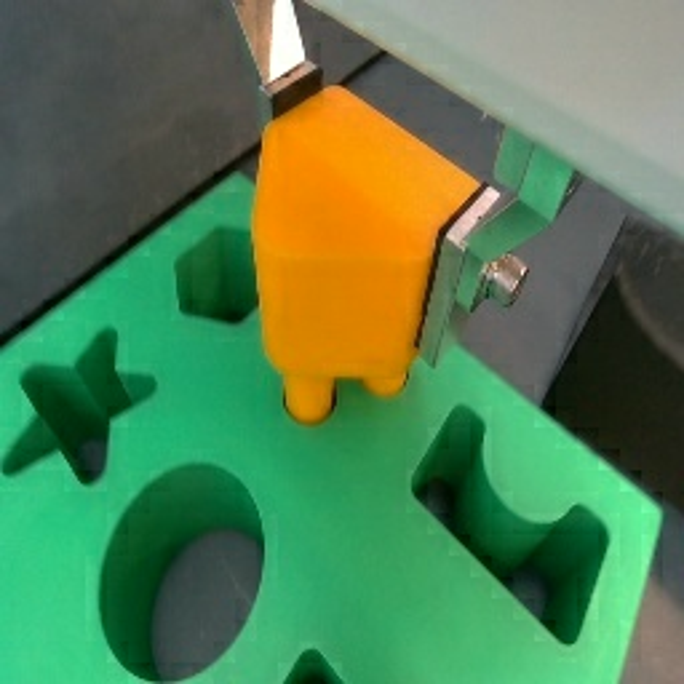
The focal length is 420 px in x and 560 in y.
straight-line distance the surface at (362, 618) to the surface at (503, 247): 9.1 centimeters
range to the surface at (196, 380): 16.8 centimeters
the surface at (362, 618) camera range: 12.7 centimeters
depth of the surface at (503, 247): 10.0 centimeters
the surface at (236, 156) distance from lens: 31.7 centimeters
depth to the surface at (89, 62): 25.3 centimeters
